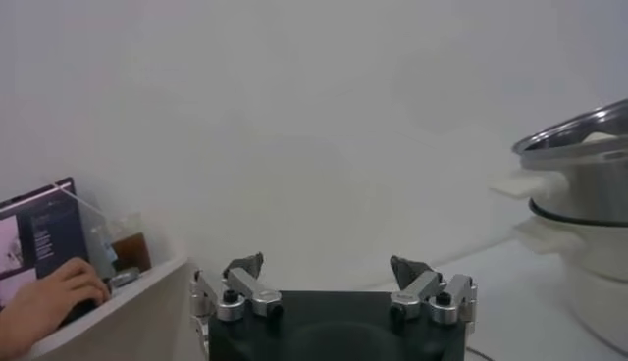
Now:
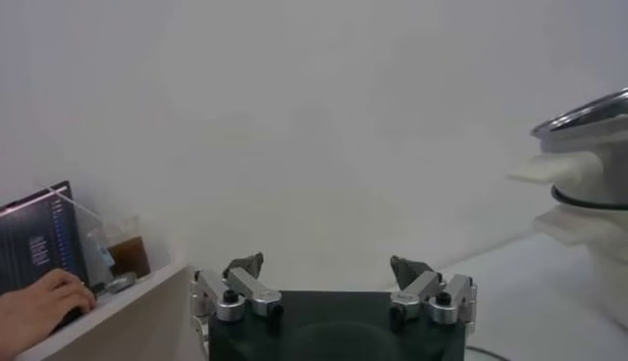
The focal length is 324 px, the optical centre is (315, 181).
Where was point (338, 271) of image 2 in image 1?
[331, 269]
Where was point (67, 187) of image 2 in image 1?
[70, 183]
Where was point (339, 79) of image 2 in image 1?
[336, 86]
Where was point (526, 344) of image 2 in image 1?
[502, 342]
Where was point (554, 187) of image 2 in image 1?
[532, 200]
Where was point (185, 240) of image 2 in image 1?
[186, 237]
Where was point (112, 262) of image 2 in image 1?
[115, 257]
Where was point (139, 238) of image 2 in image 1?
[141, 234]
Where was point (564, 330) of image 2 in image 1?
[537, 329]
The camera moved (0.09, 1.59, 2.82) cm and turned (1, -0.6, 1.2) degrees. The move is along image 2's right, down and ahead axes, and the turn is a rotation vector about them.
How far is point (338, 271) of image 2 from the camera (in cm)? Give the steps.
Match in image 1: (331, 269)
Lens distortion: small
Without the rotation = (331, 269) rotated by (-1, 0.6, -1.2) degrees = (336, 275)
Parallax in y = 275 − 271 = 4 px, too small to triangulate
Estimated depth ≈ 67.6 cm
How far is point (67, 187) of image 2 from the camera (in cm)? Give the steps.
Match in image 1: (70, 183)
Lens distortion: small
Without the rotation = (70, 183) rotated by (-1, 0.6, -1.2) degrees = (75, 194)
Parallax in x = 75 − 67 = 8 px, too small to triangulate
Estimated depth ≈ 71.4 cm
